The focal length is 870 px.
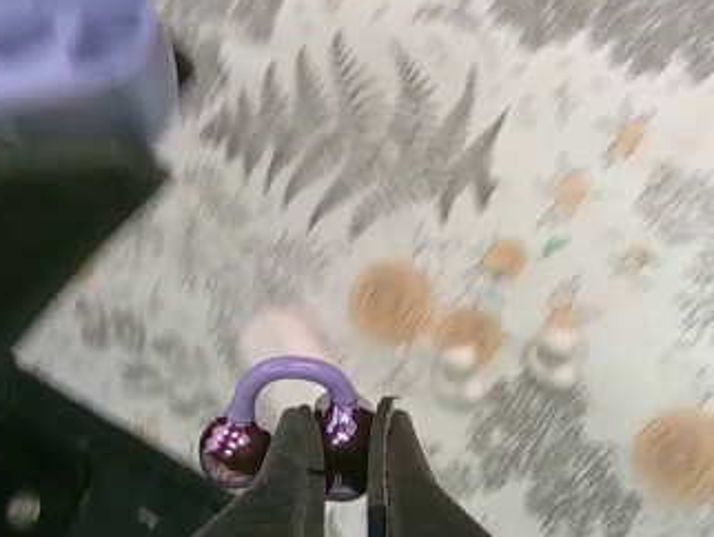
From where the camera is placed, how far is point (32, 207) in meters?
0.166

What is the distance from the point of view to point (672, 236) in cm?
38.6

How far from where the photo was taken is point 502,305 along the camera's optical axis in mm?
400

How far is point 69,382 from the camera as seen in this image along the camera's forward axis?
0.451 m

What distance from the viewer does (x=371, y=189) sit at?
42.7 cm

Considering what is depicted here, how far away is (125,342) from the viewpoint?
1.468 feet

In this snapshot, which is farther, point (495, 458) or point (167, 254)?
point (167, 254)

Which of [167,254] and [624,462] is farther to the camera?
[167,254]

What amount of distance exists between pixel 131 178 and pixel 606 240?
0.278m

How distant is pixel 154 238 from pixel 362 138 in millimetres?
120

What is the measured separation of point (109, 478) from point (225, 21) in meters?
0.245

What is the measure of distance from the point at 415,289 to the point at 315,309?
0.164 ft

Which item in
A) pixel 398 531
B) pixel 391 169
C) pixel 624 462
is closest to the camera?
pixel 398 531

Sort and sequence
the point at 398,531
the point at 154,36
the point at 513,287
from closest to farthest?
the point at 398,531 < the point at 154,36 < the point at 513,287

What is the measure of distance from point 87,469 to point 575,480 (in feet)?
0.795

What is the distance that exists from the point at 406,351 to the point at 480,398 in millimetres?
41

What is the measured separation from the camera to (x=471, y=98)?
16.61 inches

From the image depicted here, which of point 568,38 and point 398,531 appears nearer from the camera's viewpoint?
point 398,531

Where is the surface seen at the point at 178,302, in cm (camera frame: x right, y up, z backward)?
(-9.1, -1.8, -44.3)

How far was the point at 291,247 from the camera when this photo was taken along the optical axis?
1.419 feet

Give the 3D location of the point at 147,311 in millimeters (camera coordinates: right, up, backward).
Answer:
(-107, -22, -447)

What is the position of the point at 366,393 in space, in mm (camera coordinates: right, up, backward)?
(5, -59, -409)

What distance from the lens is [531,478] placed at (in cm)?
38.2
